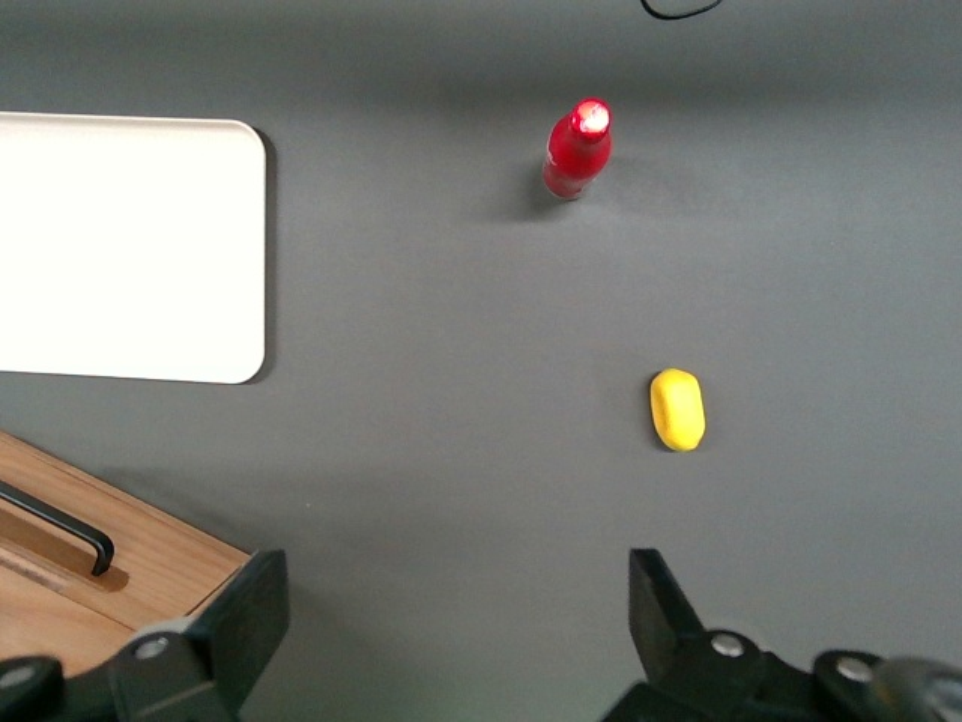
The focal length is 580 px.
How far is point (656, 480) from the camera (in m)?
0.606
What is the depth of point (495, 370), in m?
0.600
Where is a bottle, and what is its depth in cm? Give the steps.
Position in the image: (579, 143)
Edges: (552, 130), (604, 165)
Size in the image = sqrt((604 - 552)^2 + (165 - 130)^2) = 63 px
Real size: about 4.9 cm
Depth = focal length * real size / size in the image = 580 * 4.9 / 63 = 45.1 cm
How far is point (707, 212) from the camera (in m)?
0.577
